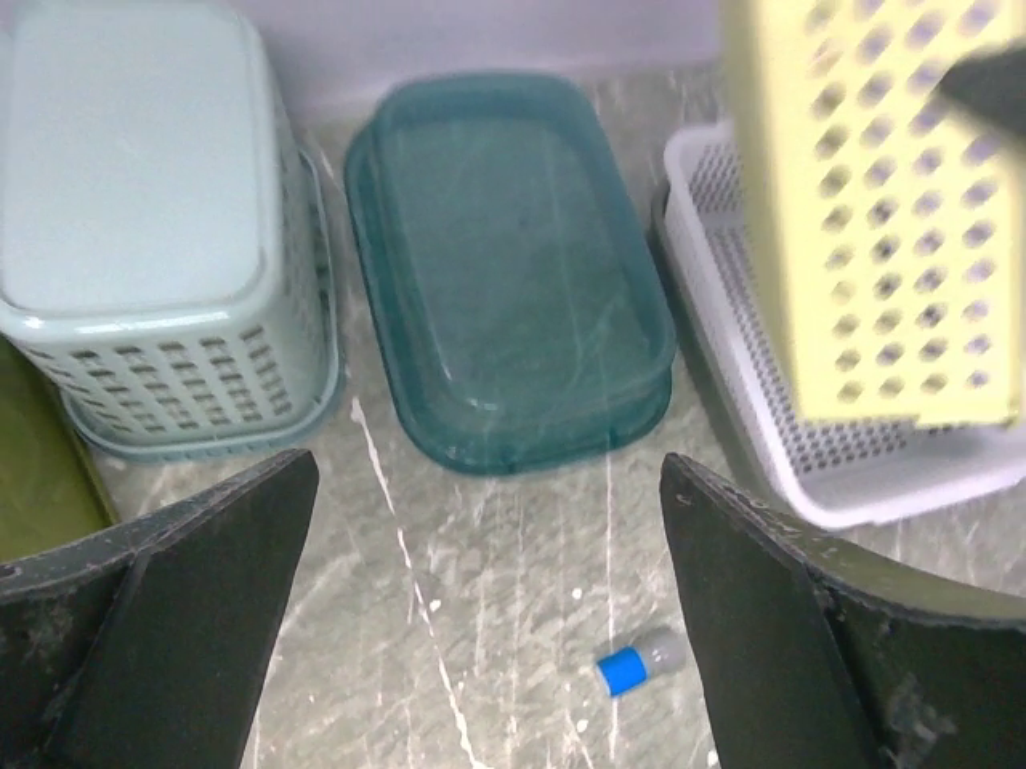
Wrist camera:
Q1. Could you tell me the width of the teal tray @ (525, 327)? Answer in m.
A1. about 0.255 metres

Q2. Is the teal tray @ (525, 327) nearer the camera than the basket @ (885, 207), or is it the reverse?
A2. the basket

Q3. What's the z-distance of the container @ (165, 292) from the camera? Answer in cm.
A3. about 33.7 centimetres

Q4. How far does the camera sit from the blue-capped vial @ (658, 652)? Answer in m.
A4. about 0.469 metres

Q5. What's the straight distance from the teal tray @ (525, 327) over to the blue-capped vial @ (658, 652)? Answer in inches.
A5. about 11.4 inches

